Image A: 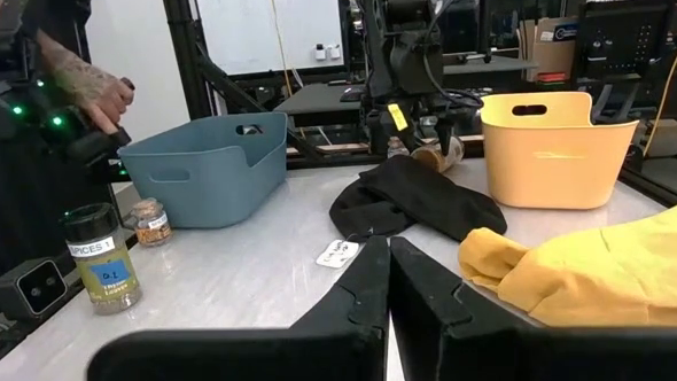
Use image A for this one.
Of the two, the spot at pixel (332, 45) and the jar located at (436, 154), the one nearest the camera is the jar located at (436, 154).
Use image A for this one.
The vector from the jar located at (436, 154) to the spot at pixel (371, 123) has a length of 0.126m.
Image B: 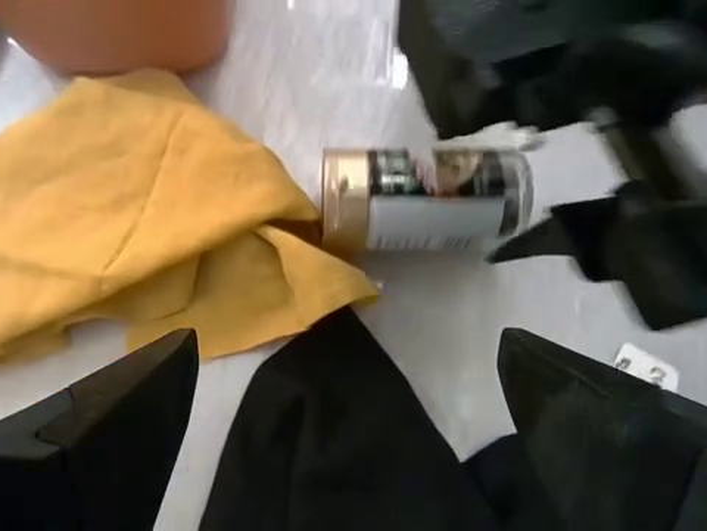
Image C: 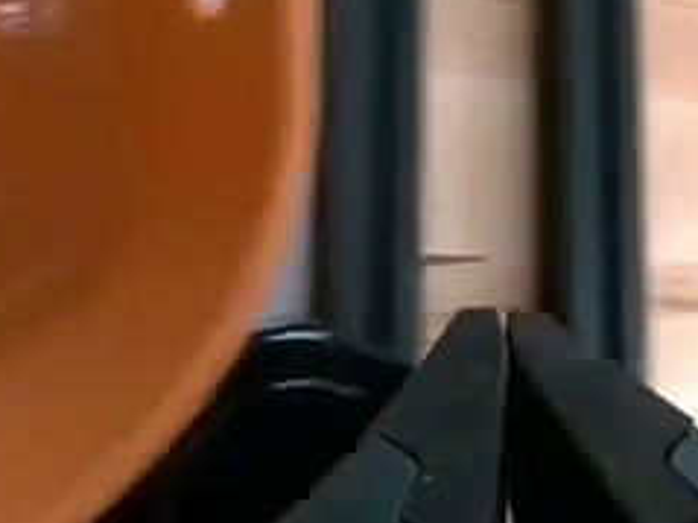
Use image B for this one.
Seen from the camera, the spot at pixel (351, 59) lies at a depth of 0.355m.
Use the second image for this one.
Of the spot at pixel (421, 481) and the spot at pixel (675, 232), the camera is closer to the spot at pixel (675, 232).
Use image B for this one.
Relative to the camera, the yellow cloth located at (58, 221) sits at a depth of 0.248m.
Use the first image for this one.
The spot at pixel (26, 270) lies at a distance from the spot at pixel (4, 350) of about 0.077m.
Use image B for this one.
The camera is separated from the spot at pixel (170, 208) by 0.251m.
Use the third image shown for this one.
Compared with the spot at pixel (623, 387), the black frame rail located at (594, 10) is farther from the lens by 0.149m.
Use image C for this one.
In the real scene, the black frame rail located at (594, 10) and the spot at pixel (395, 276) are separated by 0.086m, point to point.
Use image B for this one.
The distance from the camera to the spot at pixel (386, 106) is 0.343m.
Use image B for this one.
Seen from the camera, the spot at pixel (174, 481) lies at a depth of 0.248m.
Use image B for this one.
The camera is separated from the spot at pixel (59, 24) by 0.272m.
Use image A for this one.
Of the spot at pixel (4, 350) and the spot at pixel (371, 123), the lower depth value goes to the spot at pixel (4, 350).
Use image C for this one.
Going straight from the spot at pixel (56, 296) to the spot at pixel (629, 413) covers 0.143m.
